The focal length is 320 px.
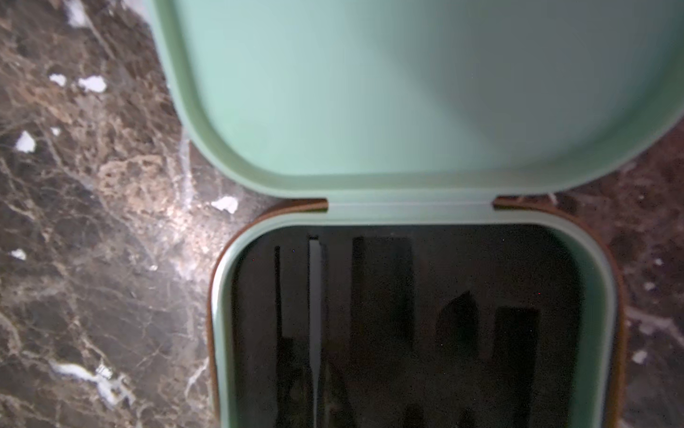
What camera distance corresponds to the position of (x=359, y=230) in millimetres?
103

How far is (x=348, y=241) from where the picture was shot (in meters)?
0.10

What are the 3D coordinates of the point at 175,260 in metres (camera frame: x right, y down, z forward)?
(-0.057, 0.015, 0.103)

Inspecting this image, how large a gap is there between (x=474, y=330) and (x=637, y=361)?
0.176ft

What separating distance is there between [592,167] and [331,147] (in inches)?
3.05

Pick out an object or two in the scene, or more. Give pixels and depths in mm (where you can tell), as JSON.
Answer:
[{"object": "dark insert", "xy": [400, 329], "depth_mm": 110}, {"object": "brown band", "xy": [618, 376]}]

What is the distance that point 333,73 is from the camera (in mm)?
90

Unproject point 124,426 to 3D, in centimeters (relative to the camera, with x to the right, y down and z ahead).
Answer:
(-8.1, 7.4, 11.3)

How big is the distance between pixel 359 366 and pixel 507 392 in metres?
0.05

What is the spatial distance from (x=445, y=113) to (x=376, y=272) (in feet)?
0.17

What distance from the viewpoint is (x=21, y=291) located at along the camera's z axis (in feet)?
0.34

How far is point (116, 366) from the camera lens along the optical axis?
0.358 ft

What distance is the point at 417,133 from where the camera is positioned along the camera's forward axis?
0.10m

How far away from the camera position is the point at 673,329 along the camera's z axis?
0.374ft

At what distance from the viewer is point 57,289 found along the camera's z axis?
103mm

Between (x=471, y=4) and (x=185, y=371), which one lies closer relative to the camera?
(x=471, y=4)
